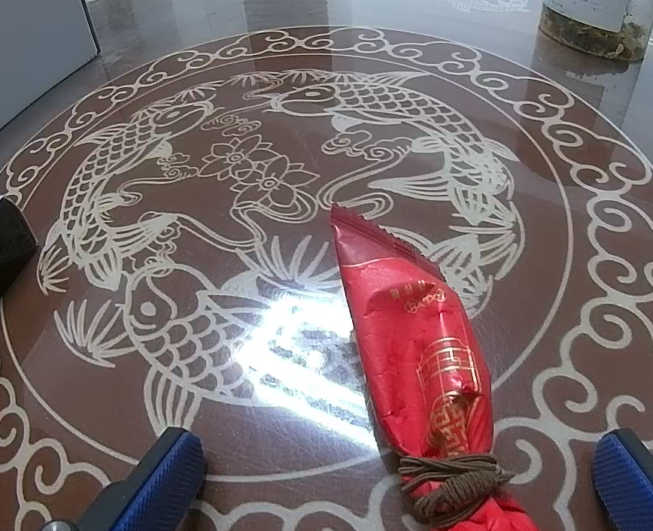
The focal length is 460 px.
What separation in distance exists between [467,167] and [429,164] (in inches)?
0.54

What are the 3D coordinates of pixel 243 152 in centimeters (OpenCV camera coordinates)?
(-3.4, -4.5, 17.9)

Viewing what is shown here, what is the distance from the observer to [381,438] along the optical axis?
0.10 meters

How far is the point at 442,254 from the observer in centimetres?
13.3

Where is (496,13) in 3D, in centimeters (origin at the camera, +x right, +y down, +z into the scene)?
(11.1, -17.9, 27.3)

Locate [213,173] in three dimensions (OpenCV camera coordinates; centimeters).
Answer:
(-4.4, -3.5, 17.2)

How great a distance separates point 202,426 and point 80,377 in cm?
4.5

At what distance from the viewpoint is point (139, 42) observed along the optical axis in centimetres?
30.8

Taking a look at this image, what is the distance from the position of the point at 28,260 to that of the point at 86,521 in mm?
128

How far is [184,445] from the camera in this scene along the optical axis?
0.09m

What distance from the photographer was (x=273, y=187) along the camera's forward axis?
0.16 metres

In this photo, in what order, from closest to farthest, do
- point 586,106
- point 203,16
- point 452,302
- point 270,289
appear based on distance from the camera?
point 452,302, point 270,289, point 586,106, point 203,16

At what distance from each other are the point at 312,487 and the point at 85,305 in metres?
0.10

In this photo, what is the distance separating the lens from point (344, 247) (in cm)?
11.5

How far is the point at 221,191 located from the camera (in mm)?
165

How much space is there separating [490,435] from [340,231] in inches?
2.41

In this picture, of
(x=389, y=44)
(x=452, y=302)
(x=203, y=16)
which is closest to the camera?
(x=452, y=302)

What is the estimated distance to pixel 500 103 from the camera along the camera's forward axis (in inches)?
7.34

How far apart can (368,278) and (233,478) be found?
0.06 m

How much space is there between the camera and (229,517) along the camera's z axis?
0.301ft

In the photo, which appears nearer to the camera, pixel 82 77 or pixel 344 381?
pixel 344 381

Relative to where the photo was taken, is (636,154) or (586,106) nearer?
(636,154)

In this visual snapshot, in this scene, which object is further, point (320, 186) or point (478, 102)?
point (478, 102)
